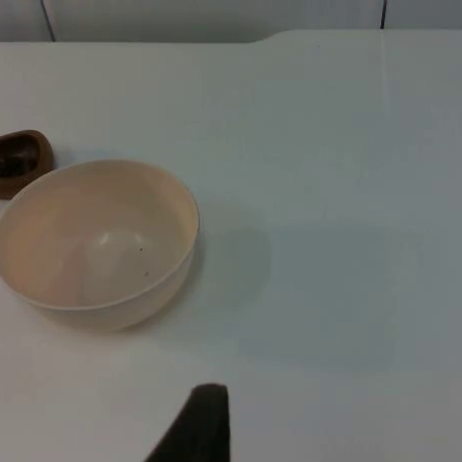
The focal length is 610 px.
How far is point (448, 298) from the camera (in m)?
0.468
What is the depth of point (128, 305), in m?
0.405
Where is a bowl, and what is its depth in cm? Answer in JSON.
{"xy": [93, 243], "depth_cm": 50.9}
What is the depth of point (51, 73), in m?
0.689
